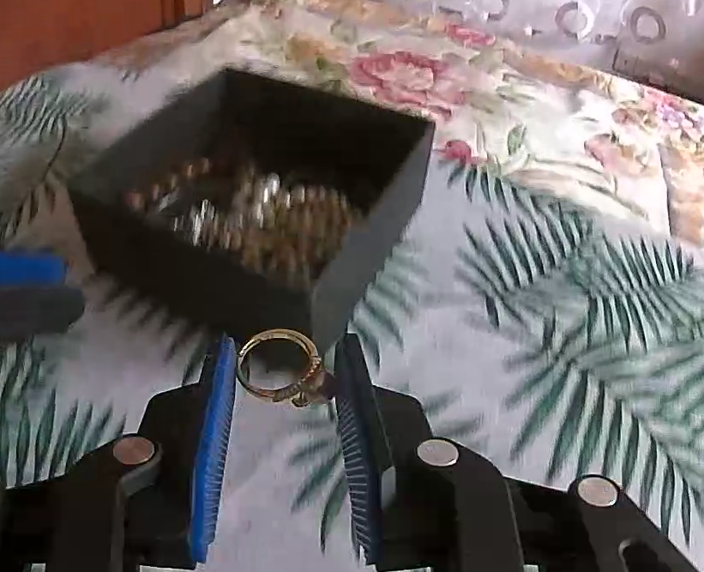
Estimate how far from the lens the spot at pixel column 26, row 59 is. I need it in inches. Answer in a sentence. In this image, the depth of the spot at pixel column 26, row 59 is roughly 33.0 in.
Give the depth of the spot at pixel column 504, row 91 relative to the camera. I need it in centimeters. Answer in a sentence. Along the camera's viewing axis, the spot at pixel column 504, row 91 is 103.7 cm out.
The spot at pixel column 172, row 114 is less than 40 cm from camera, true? Yes.
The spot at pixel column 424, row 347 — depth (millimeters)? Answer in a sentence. From the viewpoint of this photo, the spot at pixel column 424, row 347 is 229 mm away.
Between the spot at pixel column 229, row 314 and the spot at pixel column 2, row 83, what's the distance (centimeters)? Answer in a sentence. The real-world distance between the spot at pixel column 229, row 314 and the spot at pixel column 2, row 83 is approximately 95.3 cm.
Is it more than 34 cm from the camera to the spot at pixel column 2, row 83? Yes.
